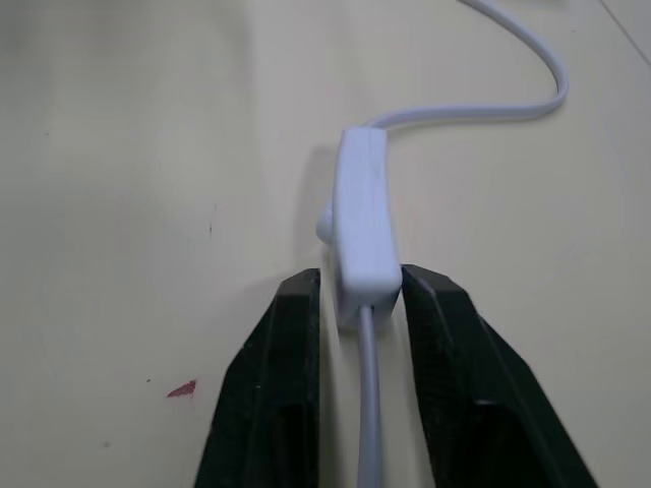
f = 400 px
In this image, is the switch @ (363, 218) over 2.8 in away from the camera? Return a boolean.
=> True
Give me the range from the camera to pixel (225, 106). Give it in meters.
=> Close to 0.152 m.
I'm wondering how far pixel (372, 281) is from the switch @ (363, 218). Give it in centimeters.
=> 1.7 cm
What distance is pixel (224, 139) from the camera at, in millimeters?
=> I'd say 144 mm.
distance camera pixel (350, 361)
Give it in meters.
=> I'd estimate 0.106 m.
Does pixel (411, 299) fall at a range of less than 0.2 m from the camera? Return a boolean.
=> True
